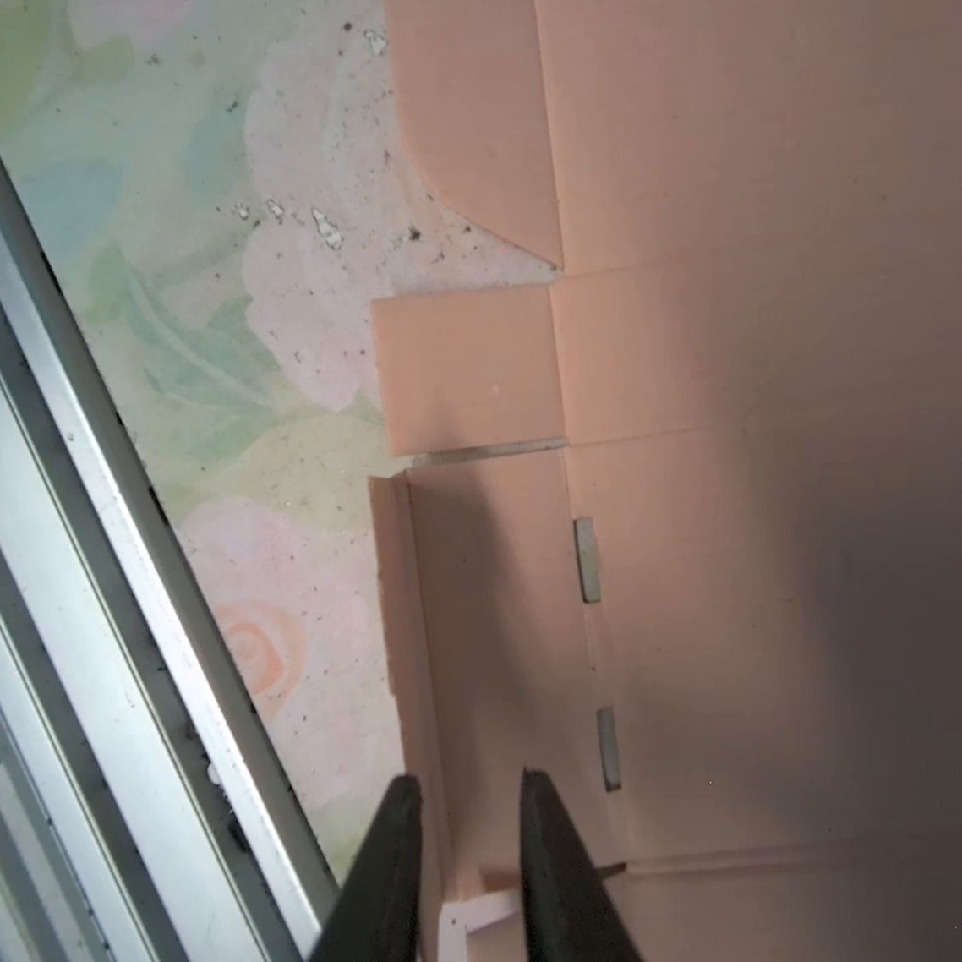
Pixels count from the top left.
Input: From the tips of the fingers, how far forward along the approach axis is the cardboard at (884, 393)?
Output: 71 mm
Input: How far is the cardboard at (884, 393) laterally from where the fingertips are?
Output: 104 mm to the right
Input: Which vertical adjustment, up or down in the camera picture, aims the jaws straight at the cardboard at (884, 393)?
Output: Up
